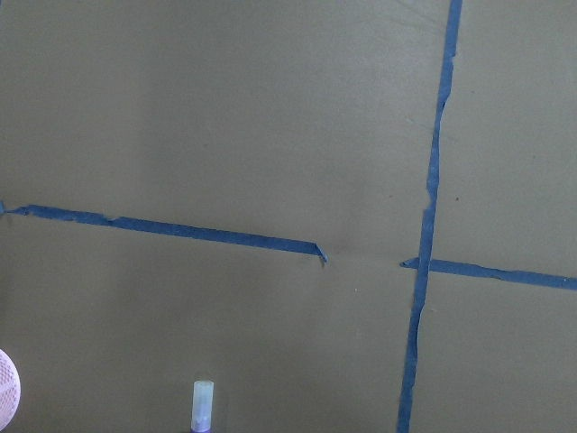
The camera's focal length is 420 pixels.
- Under 0.8 m from the camera, the spot at pixel 376,255?
- yes
- Tell me the distance from the viewpoint to the spot at pixel 429,42. Tell me briefly.
- Roughly 0.356 m.
- camera to the spot at pixel 285,49 distance pls
Tell me briefly.
- Roughly 0.358 m.
- What depth does the camera see the spot at pixel 337,85 at? Tell me briefly.
- Looks like 0.355 m.
- Estimate, in the real 3D scene, the distance from the spot at pixel 267,404 to the spot at pixel 201,378. Tell me briefly.
- Estimated: 0.058 m.
